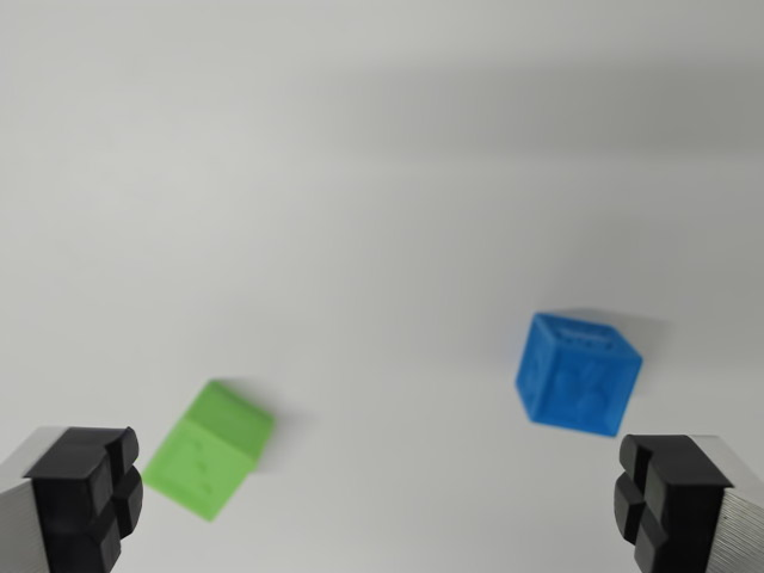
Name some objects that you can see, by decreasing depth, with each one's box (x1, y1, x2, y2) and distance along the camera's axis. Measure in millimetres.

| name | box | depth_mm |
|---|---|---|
| green cube | [143, 381, 273, 520] | 379 |
| blue cube | [517, 314, 642, 436] | 361 |

